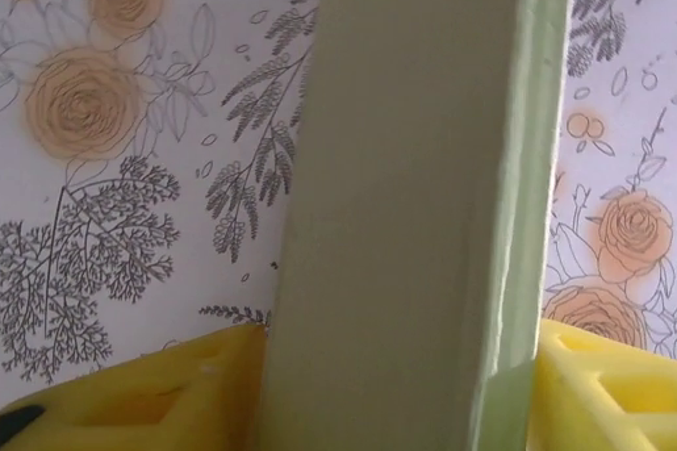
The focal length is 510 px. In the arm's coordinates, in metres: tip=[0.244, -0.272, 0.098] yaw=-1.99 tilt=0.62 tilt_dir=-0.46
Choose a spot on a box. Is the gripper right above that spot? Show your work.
Box: at (417, 159)
Where the gripper would land: (391, 347)
Offset right in the picture ≈ 0.003 m
Offset up in the picture ≈ 0.029 m
Picture right, in the arm's axes = (cos(yaw), sin(yaw)) = (cos(-1.99), sin(-1.99)) = (-0.407, -0.913)
Picture up, in the arm's axes = (-sin(yaw), cos(yaw)) = (0.913, -0.407)
Move = offset right * picture right + offset up * picture up = 0.003 * (-0.407, -0.913) + 0.029 * (0.913, -0.407) = (0.025, -0.015) m
New position = tip + move = (0.244, -0.272) + (0.025, -0.015) = (0.269, -0.287) m
Distance to move = sqrt(0.025^2 + (-0.015)^2) = 0.029 m
Lined up (within 0.02 m)? 0.029 >= 0.02, so no
